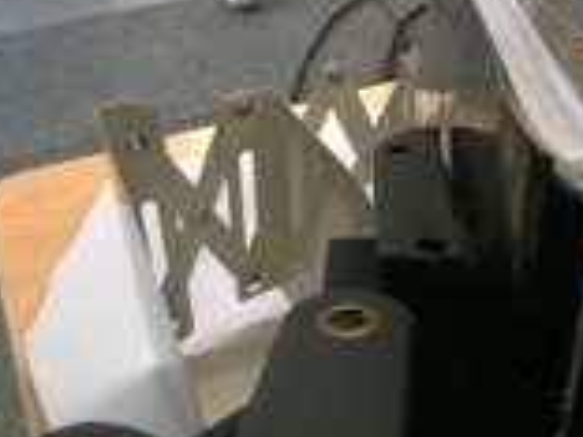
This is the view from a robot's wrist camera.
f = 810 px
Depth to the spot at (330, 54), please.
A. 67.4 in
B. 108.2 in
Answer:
A
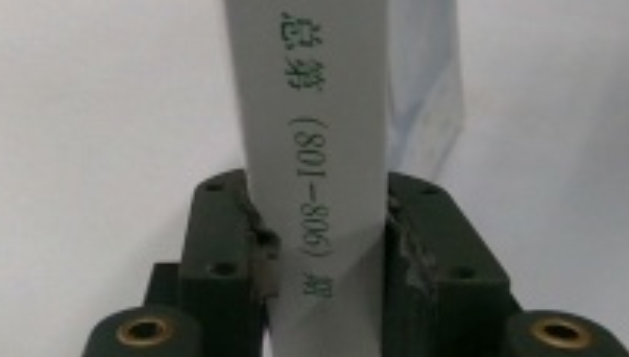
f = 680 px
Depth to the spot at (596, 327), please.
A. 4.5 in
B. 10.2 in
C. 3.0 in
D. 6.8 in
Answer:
C
